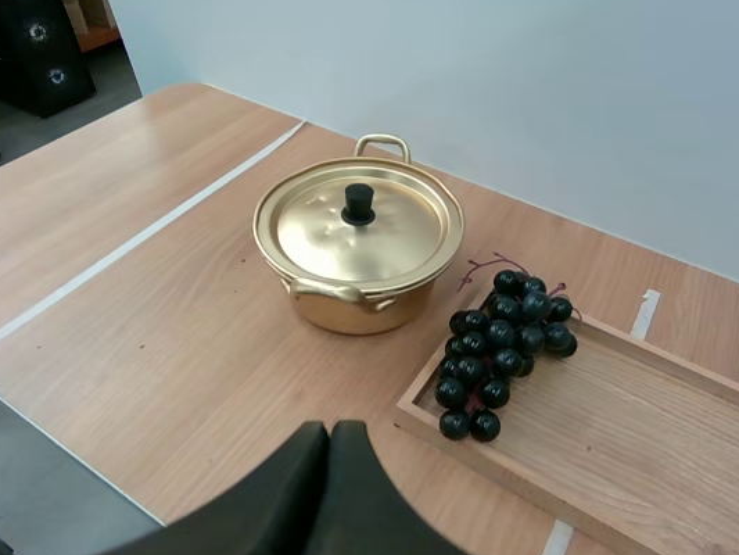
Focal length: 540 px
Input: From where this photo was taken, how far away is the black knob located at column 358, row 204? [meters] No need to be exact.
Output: Roughly 0.42 m
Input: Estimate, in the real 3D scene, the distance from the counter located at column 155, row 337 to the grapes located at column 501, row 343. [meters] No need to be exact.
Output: Roughly 0.28 m
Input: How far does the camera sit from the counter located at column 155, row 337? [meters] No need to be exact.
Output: Roughly 0.44 m
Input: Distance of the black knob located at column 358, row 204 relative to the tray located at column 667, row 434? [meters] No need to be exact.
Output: Roughly 0.28 m
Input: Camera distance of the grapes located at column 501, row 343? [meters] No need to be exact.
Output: Roughly 0.37 m
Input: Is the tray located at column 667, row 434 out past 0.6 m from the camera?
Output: Nope
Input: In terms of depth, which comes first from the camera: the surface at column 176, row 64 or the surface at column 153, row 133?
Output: The surface at column 153, row 133
